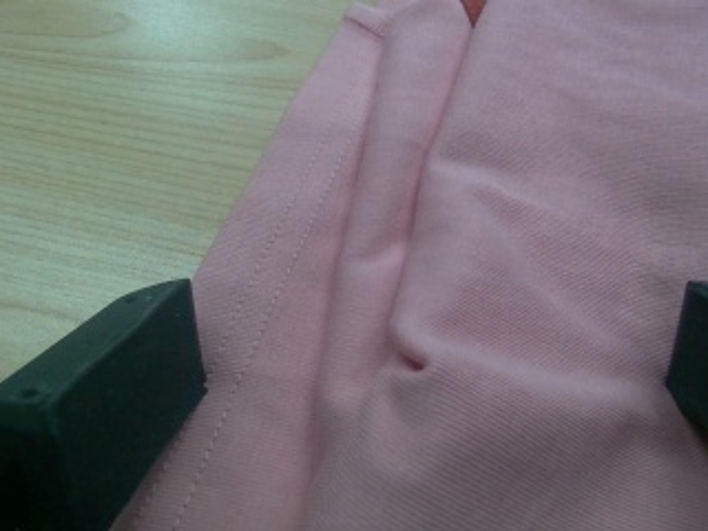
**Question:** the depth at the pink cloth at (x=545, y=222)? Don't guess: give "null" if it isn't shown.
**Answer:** 9.7 cm.

